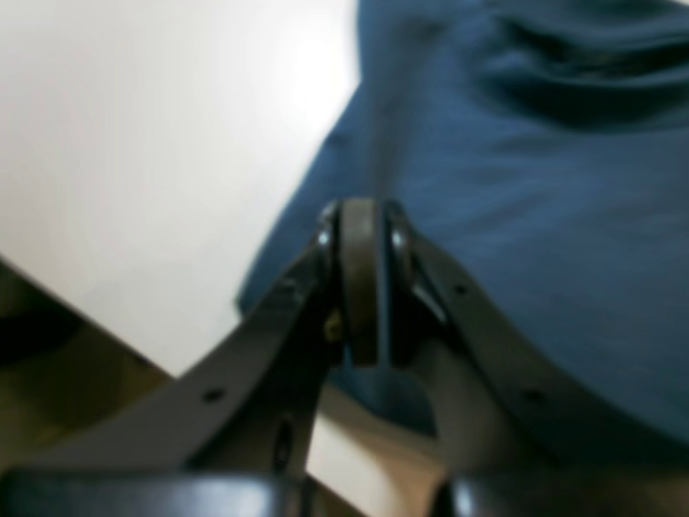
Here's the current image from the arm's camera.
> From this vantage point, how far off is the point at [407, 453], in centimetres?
15.8
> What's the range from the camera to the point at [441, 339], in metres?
0.079
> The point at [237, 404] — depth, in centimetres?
5.6
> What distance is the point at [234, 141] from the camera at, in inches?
8.1
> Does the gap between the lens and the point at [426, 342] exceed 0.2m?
no
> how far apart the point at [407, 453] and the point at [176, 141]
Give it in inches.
7.4
